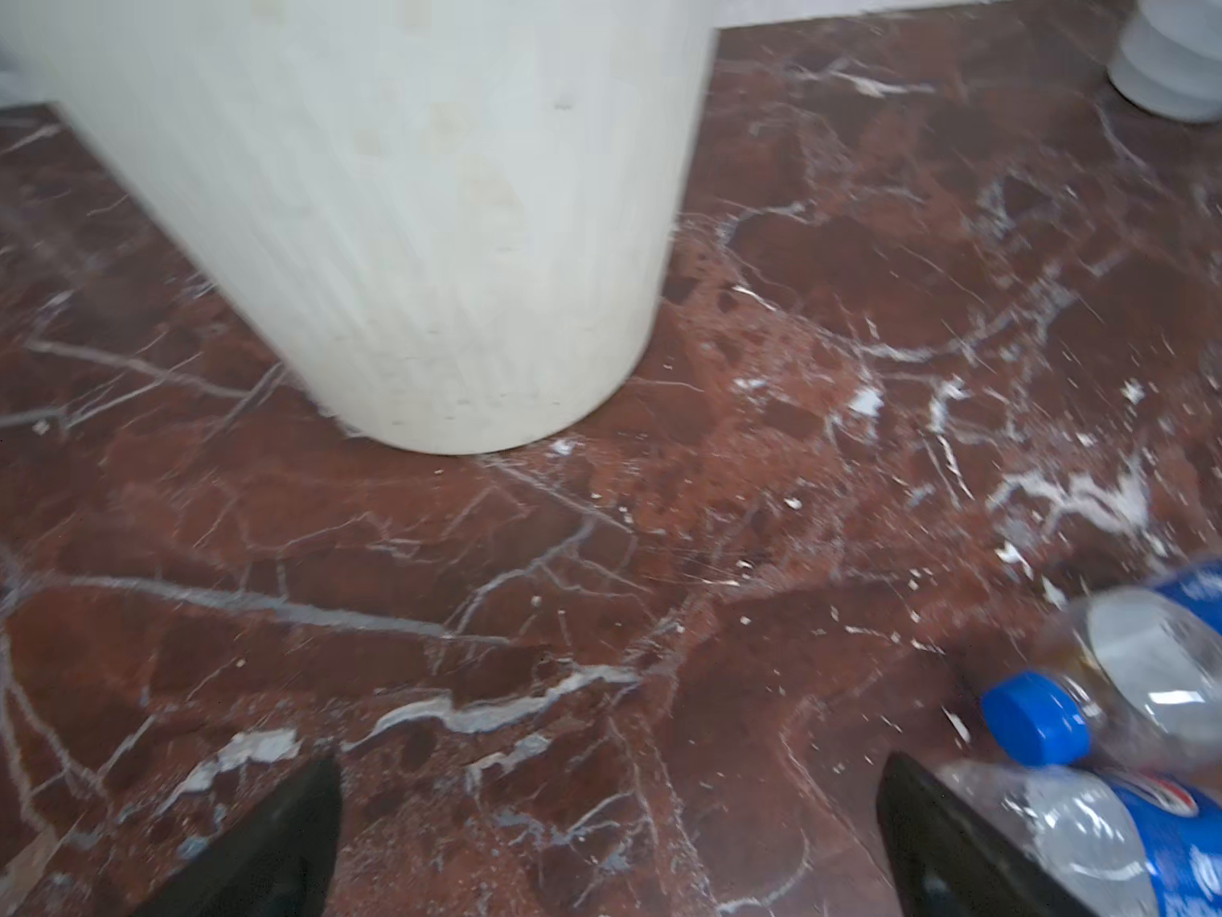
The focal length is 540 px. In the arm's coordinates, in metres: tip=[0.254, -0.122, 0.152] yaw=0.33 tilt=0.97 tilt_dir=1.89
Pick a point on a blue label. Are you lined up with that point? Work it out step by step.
Blue label: pixel (1208, 866)
Spot straight below the gripper: (595, 798)
Error right in the picture: about 0.197 m
Error up in the picture: about -0.019 m
Picture right, in the arm's axes = (cos(yaw), sin(yaw)) = (cos(0.33), sin(0.33)) = (0.946, 0.324)
Picture up, in the arm's axes = (-sin(yaw), cos(yaw)) = (-0.324, 0.946)
Move = error right * picture right + error up * picture up = 0.197 * (0.946, 0.324) + (-0.019) * (-0.324, 0.946) = (0.193, 0.046) m
New position = tip + move = (0.254, -0.122) + (0.193, 0.046) = (0.447, -0.076) m
Length of the move = sqrt(0.193^2 + 0.046^2) = 0.198 m
Lined up (within 0.02 m)? 0.198 >= 0.02, so no
